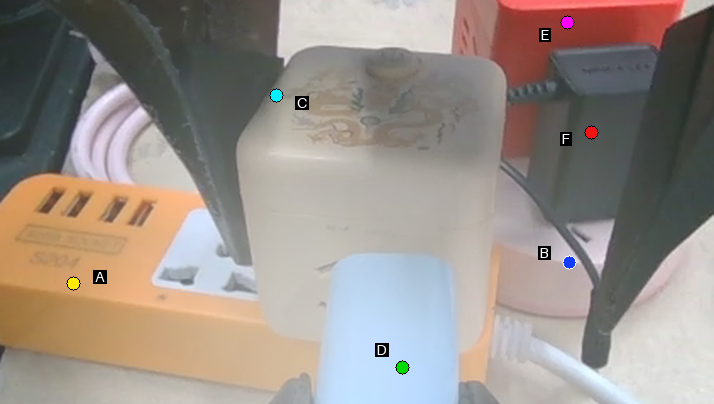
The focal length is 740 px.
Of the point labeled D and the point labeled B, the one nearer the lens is the point labeled D.
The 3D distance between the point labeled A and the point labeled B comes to 14.7 cm.
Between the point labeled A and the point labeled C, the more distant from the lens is the point labeled A.
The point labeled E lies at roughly 21.9 cm from the camera.
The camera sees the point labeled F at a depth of 21.0 cm.
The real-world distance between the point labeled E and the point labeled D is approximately 13.4 cm.
